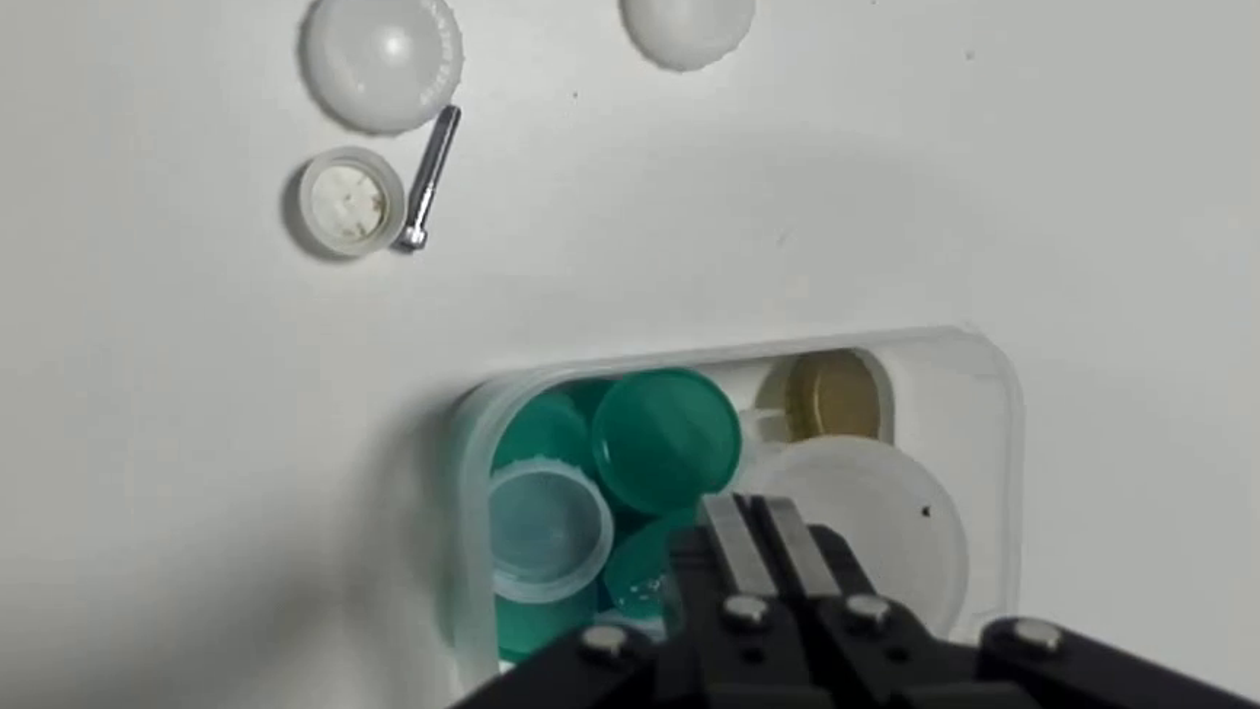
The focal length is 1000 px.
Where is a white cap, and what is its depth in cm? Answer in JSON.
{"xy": [384, 54], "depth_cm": 25.9}
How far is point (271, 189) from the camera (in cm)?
25.4
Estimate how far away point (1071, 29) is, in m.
0.364
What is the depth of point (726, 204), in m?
0.312
